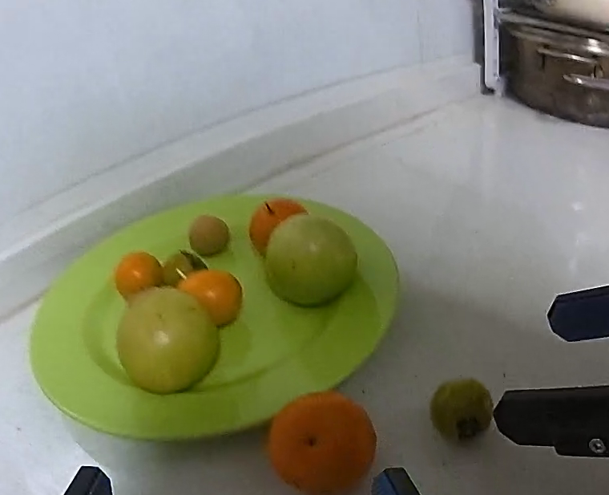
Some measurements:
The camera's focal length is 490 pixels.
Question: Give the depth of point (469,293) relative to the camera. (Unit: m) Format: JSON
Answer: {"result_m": 0.289}

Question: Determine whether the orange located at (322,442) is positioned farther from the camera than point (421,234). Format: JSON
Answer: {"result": false}

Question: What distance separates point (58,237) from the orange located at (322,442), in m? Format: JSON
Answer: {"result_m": 0.259}

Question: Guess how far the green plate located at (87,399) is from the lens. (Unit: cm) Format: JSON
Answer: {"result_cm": 21.6}

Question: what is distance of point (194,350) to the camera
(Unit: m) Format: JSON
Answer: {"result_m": 0.219}

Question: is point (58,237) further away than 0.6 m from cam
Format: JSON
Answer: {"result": false}

